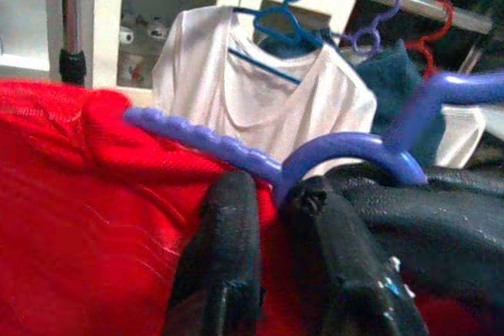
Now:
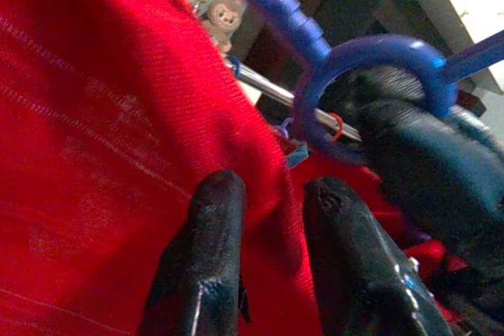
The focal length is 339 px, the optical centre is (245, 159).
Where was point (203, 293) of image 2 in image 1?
on the gripper
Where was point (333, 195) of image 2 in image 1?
on the gripper
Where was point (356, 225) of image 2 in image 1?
on the gripper
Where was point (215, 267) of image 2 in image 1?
on the gripper
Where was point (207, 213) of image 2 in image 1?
on the gripper
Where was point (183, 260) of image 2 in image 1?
on the gripper
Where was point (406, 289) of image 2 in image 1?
on the gripper
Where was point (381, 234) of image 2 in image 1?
on the gripper
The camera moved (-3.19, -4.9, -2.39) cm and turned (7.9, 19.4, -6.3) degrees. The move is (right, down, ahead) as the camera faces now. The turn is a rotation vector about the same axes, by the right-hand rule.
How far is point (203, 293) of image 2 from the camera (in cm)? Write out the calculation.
In image 1: it moves with the camera, so can't triangulate
Estimated depth ≈ 5.8 cm
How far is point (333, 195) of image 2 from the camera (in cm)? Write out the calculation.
In image 1: it moves with the camera, so can't triangulate
Estimated depth ≈ 7.9 cm
